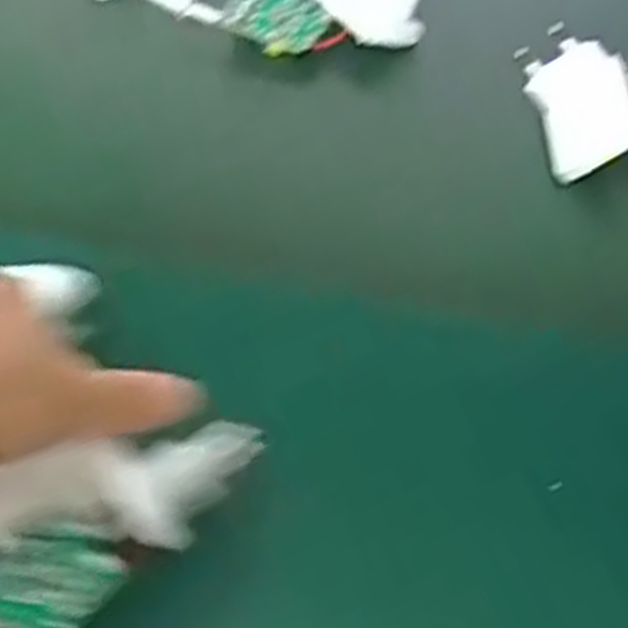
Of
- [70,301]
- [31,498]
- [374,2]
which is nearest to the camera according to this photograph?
[31,498]

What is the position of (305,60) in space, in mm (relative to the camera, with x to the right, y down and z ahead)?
(-4, -130, 570)

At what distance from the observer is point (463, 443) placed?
0.497 m

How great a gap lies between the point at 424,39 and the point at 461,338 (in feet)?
0.565

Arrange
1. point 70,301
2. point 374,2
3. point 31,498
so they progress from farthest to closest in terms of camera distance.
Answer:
point 374,2
point 70,301
point 31,498

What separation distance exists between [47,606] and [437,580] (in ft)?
0.685

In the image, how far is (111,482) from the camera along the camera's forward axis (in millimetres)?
350

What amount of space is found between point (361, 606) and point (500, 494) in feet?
0.274

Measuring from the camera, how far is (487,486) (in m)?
0.492

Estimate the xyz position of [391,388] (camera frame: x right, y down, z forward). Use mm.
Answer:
(36, 35, 509)

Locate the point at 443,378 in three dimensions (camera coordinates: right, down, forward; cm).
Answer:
(5.9, 3.0, 50.1)

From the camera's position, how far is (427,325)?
1.650 ft

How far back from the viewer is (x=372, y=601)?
19.75 inches

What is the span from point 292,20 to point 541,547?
291 mm

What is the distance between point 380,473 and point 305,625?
7.9 cm

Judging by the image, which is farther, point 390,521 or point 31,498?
point 390,521

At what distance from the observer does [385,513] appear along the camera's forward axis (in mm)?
506

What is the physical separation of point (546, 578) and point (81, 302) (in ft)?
0.770

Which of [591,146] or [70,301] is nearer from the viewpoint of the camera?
[70,301]

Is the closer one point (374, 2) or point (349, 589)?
point (349, 589)

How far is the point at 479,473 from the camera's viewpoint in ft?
1.619

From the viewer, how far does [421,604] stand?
1.627 feet

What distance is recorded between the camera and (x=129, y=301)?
0.526 meters
